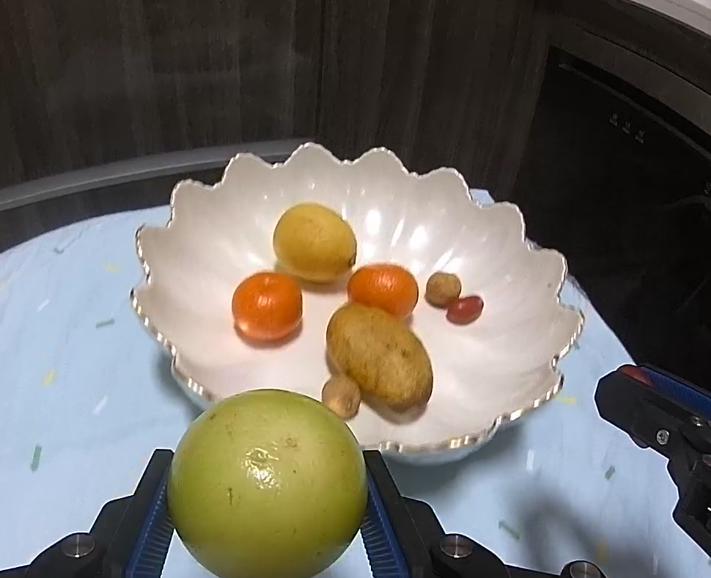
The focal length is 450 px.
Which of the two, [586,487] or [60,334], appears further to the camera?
[60,334]

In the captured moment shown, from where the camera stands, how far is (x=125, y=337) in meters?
0.28

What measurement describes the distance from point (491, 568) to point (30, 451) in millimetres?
252

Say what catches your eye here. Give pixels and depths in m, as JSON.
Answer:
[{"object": "white scalloped bowl", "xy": [505, 258], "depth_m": 0.336}, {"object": "tabletop", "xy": [37, 375], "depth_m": 0.236}]

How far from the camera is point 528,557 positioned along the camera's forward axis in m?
0.20

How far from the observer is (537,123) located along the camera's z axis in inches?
29.28

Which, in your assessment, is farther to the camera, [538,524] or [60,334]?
[60,334]

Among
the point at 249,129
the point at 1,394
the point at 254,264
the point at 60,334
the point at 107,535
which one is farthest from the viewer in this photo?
the point at 249,129

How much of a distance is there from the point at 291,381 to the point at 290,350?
0.03 meters

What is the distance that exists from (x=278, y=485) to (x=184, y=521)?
0.074 ft

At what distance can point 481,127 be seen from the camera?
2.576 ft

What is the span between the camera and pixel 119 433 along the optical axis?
221 mm

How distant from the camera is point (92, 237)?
13.94 inches

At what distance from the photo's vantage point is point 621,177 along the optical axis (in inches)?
23.75

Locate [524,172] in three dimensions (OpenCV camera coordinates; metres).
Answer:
(0.334, -0.229, 0.814)

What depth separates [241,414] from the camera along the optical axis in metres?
0.09

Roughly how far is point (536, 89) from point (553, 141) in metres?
0.10

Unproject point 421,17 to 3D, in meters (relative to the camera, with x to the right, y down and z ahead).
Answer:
(0.123, -0.421, 0.608)
